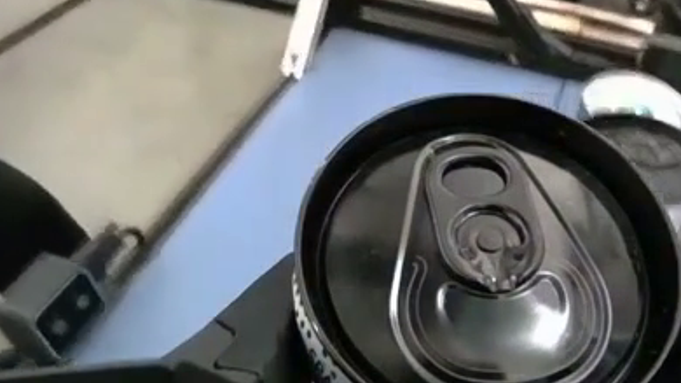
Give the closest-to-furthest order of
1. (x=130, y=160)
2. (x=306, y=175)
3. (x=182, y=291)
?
(x=182, y=291), (x=306, y=175), (x=130, y=160)

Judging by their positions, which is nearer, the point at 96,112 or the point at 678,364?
the point at 678,364

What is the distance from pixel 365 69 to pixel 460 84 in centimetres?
10.0

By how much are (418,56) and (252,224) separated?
0.935 feet

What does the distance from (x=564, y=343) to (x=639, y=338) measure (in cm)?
1.3

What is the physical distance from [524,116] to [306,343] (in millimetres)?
48

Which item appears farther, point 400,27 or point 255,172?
point 400,27

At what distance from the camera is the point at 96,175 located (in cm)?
150.6

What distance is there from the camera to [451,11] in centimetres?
63.3

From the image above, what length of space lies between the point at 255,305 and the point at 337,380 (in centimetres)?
1.6

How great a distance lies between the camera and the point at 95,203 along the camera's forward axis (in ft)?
4.707

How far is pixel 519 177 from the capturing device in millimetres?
83

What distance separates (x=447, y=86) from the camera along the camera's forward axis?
57.3cm

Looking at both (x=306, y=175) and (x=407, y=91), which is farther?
(x=407, y=91)

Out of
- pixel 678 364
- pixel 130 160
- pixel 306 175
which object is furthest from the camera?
pixel 130 160

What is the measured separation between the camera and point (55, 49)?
193.9 cm

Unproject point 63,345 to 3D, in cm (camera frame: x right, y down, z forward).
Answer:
(-16.0, 9.0, 35.6)

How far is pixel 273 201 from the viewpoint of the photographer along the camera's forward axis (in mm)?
458

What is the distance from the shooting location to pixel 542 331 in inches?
2.90

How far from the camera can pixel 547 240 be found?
80mm

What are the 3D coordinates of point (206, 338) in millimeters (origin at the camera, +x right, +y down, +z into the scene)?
(-16, 18, 74)

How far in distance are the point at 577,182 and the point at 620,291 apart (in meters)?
0.018

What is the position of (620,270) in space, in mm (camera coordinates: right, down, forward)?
(41, 12, 79)
